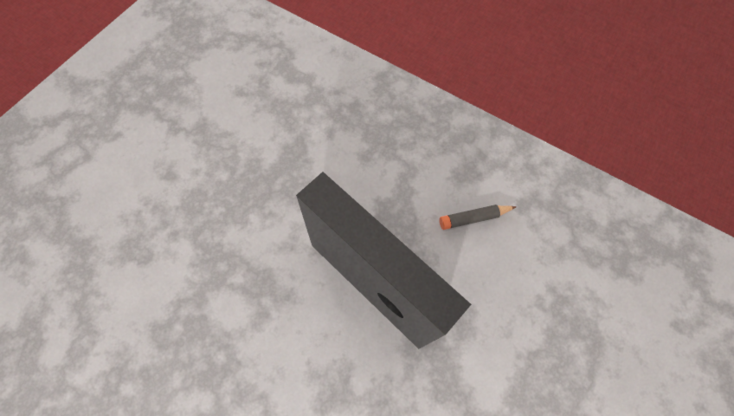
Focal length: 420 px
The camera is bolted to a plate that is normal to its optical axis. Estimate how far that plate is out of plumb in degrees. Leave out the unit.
67
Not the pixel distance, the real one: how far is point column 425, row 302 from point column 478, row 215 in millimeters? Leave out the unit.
221
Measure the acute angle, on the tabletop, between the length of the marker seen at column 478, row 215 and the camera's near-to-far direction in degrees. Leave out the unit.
73
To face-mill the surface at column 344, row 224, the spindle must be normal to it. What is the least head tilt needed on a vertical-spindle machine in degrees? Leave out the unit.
0
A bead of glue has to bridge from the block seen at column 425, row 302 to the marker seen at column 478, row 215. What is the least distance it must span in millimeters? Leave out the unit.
98
